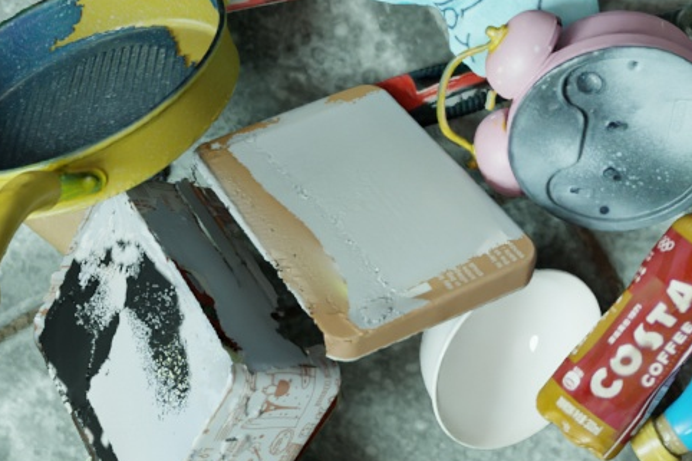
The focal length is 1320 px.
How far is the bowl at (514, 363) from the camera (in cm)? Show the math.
Edge pixels: (432, 409), (600, 317)
Physical size ≈ 11.5 cm
Apparent size = √((600 − 432)² + (409 − 317)²) = 192 px
Distance from the camera = focal length × physical size ÷ apparent size = 1320 × 11.5 ÷ 192 = 79.1 cm
